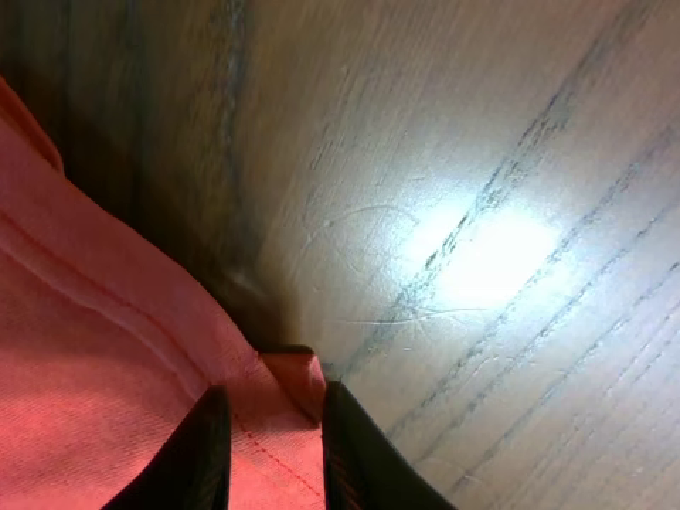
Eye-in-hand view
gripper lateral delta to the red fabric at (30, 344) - left: 1.9 inches
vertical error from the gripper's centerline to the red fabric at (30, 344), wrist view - up: 0.7 inches
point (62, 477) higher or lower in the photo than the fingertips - lower
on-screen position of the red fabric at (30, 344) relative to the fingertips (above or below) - above
